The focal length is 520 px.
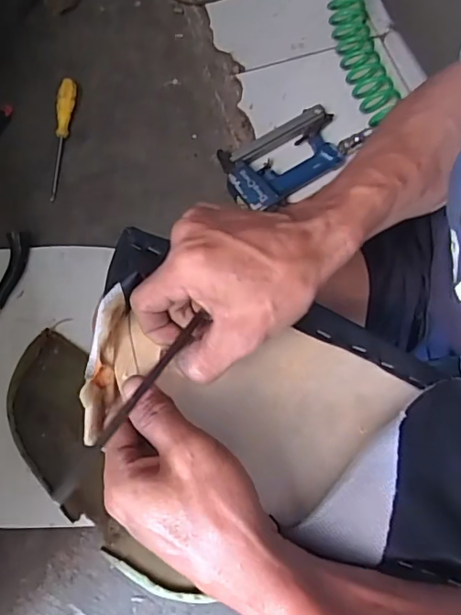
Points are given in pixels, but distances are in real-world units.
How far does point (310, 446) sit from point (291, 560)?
9.6 cm

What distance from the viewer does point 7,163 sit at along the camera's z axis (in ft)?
2.559

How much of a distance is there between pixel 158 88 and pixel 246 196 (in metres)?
0.276

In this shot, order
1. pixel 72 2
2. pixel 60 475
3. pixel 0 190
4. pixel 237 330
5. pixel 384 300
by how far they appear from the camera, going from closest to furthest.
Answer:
1. pixel 237 330
2. pixel 384 300
3. pixel 60 475
4. pixel 0 190
5. pixel 72 2

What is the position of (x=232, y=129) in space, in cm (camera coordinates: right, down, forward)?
(-0.3, -30.1, 85.6)

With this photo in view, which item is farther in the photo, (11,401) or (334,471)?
(11,401)

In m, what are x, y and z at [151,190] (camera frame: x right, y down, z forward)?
(-0.130, -0.189, 0.800)

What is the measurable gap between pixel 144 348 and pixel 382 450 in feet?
0.514

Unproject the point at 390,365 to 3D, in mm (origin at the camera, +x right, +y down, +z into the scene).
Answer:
(113, 40, 410)

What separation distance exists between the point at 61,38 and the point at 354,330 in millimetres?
788

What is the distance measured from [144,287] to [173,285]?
23 millimetres

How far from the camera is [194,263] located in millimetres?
291

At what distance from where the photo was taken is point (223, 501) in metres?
0.266

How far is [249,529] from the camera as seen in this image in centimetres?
26.6

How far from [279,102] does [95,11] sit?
1.274 feet

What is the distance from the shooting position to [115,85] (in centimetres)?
83.8

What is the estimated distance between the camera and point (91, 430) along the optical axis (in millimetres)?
306

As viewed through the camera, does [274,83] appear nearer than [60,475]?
No

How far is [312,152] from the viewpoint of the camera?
2.717 feet

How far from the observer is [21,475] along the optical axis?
2.150 ft

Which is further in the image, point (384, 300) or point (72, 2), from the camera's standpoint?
point (72, 2)

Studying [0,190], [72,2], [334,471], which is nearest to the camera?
[334,471]

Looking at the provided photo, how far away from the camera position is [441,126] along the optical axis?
370 mm
